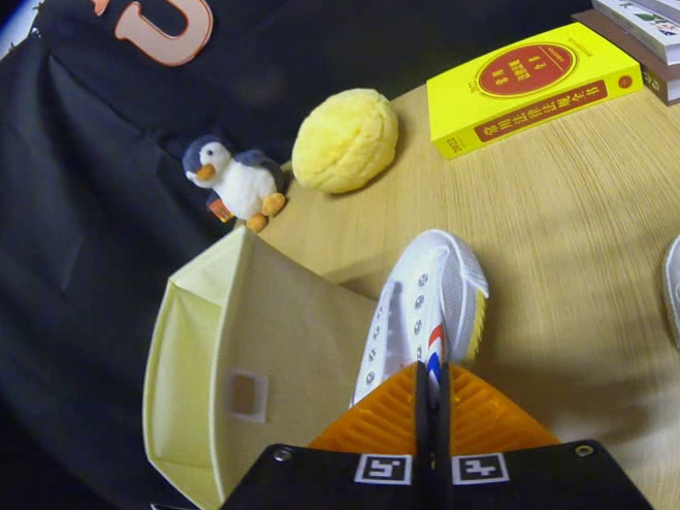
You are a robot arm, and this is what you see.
Is the surface at (x=248, y=186) or the storage box at (x=246, y=357) the nearer one? Reply in plain English.

That's the storage box at (x=246, y=357).

Determine the distance from the table at (x=586, y=192) to the storage box at (x=246, y=357). Reply in plain English.

Somewhere around 308 millimetres.

How far is the surface at (x=622, y=180) away from the surface at (x=653, y=94)? Reply in plain English.

Around 144 millimetres, point to point.

